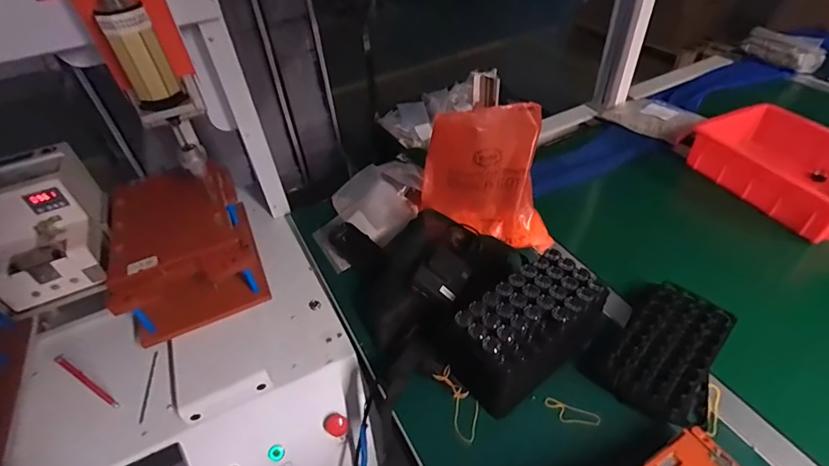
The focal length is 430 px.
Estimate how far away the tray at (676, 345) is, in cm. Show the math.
Opposite edges: (703, 297), (645, 413)
True size ≈ 17.6 cm
Apparent size = √((703 - 645)² + (413 - 297)²) = 130 px
Distance from the camera = focal length × true size / apparent size = 430 × 17.6 / 130 = 58.2 cm
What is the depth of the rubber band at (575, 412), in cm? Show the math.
Opposite edges: (543, 402), (600, 423)
True size ≈ 7.9 cm
Apparent size = √((600 - 543)² + (423 - 402)²) = 61 px
Distance from the camera = focal length × true size / apparent size = 430 × 7.9 / 61 = 55.7 cm
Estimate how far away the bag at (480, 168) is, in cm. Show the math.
Opposite edges: (516, 103), (516, 249)
True size ≈ 24.4 cm
Apparent size = 249 - 103 = 146 px
Distance from the camera = focal length × true size / apparent size = 430 × 24.4 / 146 = 71.9 cm
